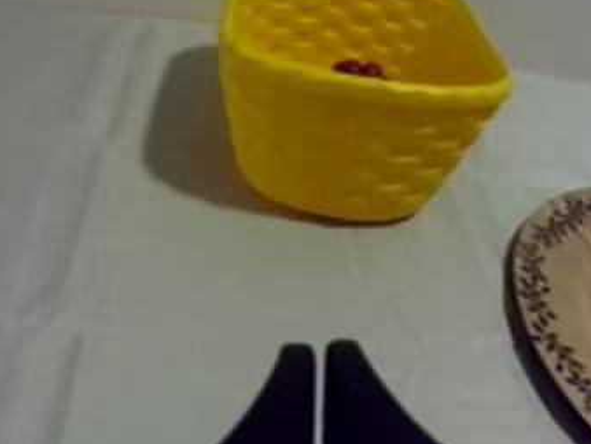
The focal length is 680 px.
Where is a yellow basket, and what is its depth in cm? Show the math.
Position in the image: (354, 142)
Opposite edges: (220, 60), (484, 120)
Apparent size = √((484 - 220)² + (120 - 60)²) = 271 px
True size ≈ 17.0 cm
Distance from the camera = focal length · true size / apparent size = 680 · 17.0 / 271 = 42.7 cm
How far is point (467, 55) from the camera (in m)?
0.50
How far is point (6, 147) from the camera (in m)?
0.46
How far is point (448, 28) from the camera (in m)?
0.54
